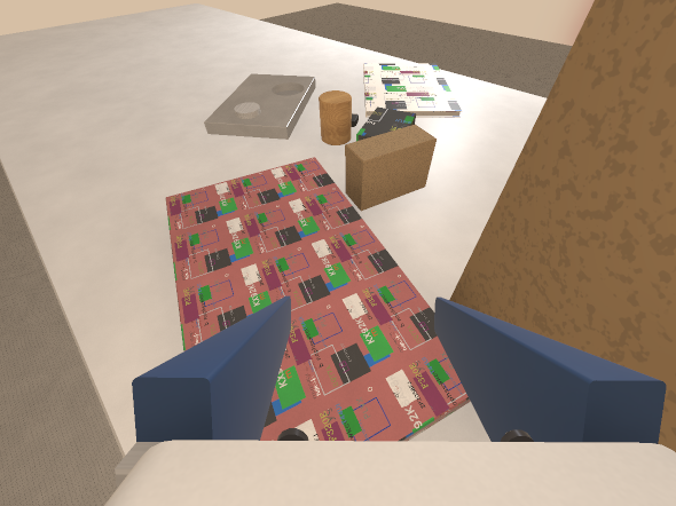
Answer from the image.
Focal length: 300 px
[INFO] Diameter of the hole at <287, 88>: 2.0 inches
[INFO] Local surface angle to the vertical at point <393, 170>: 0 deg
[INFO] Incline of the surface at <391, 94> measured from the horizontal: 0 deg
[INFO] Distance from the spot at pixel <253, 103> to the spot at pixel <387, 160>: 9.8 inches
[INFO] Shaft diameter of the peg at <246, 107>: 1.4 inches
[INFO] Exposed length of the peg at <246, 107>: 0.3 inches
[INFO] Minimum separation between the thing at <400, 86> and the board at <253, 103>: 3.3 inches
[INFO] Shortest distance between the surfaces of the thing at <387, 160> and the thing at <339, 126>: 3.5 inches
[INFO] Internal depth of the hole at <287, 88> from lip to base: 0.5 inches
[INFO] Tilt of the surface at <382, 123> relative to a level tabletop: 0 deg
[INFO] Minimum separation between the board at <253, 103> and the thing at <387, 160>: 5.4 inches
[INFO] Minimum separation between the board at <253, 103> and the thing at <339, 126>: 1.7 inches
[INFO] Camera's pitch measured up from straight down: 39 deg
